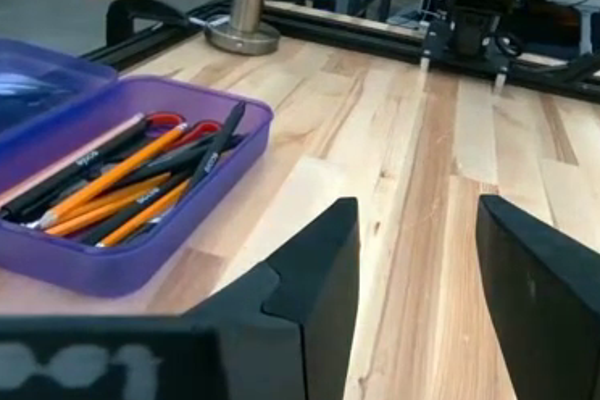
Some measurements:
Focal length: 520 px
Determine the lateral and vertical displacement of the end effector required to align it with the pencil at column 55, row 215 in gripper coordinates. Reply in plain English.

Move 20.5 cm left and 10.1 cm down.

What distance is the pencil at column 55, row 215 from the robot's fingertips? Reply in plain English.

approx 29.2 cm

